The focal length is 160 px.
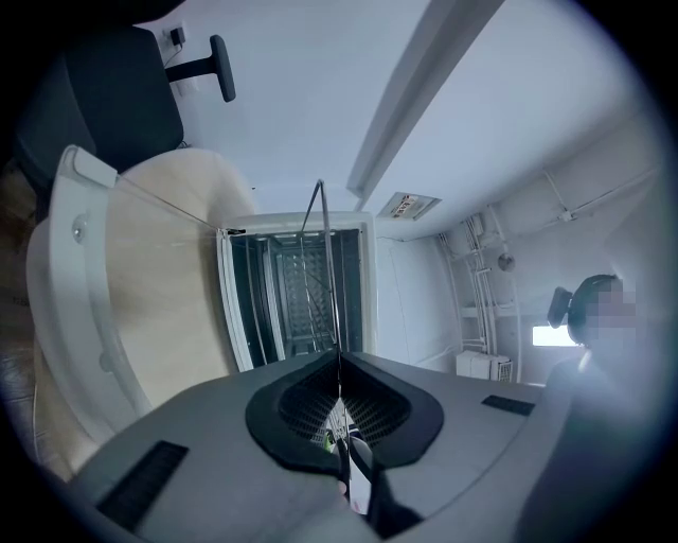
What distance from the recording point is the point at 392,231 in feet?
6.616

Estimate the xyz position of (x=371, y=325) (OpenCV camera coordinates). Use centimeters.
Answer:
(5.7, 10.2, 28.3)

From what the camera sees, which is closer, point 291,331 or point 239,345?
point 239,345

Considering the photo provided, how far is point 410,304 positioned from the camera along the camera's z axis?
2053 mm

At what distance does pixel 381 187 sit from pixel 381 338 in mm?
1688

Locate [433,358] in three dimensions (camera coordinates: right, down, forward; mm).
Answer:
(1336, 1277, 1921)

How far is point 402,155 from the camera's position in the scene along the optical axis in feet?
2.756

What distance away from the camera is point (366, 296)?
27.9 cm

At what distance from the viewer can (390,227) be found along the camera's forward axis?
1879 millimetres

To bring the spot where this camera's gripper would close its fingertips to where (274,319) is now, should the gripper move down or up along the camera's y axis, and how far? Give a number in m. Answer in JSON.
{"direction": "down", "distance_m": 0.042}

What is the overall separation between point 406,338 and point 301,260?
199.6cm

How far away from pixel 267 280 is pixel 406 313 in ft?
6.860

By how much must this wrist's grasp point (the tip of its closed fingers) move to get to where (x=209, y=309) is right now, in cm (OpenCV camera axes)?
(-20.2, 0.5, 8.4)

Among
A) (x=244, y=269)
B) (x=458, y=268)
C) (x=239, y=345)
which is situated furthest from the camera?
(x=458, y=268)

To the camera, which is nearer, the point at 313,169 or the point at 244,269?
the point at 244,269

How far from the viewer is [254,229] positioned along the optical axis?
8.85 inches

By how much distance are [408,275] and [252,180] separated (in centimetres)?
210.6

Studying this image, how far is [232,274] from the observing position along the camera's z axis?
8.85 inches

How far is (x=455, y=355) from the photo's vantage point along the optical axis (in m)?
1.996

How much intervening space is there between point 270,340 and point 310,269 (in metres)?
0.249

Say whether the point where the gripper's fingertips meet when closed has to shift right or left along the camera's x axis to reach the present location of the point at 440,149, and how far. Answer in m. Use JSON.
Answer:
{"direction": "right", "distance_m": 0.628}

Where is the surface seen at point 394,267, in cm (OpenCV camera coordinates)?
(74.0, -3.0, 211.6)

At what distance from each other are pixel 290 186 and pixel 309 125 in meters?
0.543

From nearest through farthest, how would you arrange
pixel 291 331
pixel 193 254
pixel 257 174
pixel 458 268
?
pixel 193 254, pixel 291 331, pixel 257 174, pixel 458 268

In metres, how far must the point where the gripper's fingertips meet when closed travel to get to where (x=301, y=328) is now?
0.437

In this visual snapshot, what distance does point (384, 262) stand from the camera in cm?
209.6

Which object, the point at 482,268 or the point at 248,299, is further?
the point at 482,268
